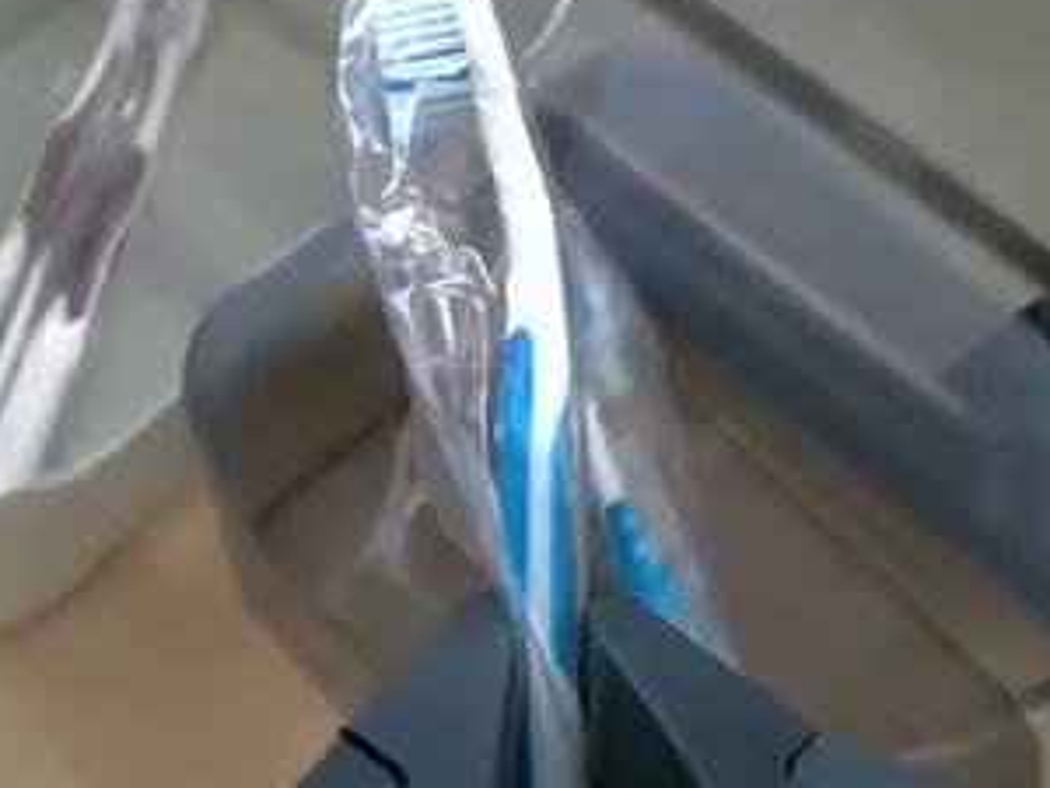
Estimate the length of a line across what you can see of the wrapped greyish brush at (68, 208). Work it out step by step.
Real size ~ 2.4 cm
Edge pixels: (25, 193), (127, 230)
Size in the image = sqrt((127 - 25)**2 + (230 - 193)**2) = 109 px
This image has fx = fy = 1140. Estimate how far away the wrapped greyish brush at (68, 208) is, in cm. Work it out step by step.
Depth = focal length * real size / size in the image = 1140 * 2.4 / 109 = 25.1 cm
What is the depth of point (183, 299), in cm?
27.9
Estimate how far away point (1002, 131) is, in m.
1.659
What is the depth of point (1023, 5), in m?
1.798
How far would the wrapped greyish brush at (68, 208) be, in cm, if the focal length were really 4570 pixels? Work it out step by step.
Depth = focal length * real size / size in the image = 4570 * 2.4 / 109 = 100.6 cm
